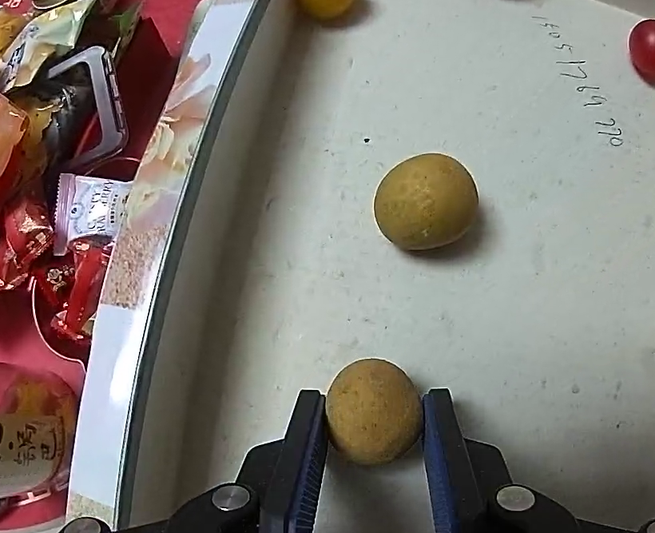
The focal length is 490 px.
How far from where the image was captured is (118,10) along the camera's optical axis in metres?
0.43

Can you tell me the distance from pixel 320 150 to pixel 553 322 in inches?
3.46

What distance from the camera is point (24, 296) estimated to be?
0.33 metres

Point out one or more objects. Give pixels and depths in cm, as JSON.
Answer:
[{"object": "tan longan", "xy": [374, 421], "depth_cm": 10.7}, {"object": "white tray", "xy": [243, 66], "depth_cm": 13.0}]

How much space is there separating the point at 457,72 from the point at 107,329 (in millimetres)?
144

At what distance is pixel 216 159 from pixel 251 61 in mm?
34

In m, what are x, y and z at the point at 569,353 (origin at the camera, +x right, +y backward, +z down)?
(0.070, -0.129, 0.025)

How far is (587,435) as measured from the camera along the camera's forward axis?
122 mm

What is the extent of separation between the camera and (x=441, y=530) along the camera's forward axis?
0.08 m

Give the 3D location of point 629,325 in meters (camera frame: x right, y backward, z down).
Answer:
(0.092, -0.130, 0.018)

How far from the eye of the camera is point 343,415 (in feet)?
0.36

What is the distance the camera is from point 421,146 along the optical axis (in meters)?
0.15

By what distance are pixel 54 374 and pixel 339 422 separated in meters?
0.31

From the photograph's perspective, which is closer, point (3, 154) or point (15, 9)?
point (3, 154)

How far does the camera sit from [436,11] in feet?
0.55

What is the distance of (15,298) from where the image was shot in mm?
331

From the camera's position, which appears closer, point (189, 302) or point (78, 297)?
point (189, 302)
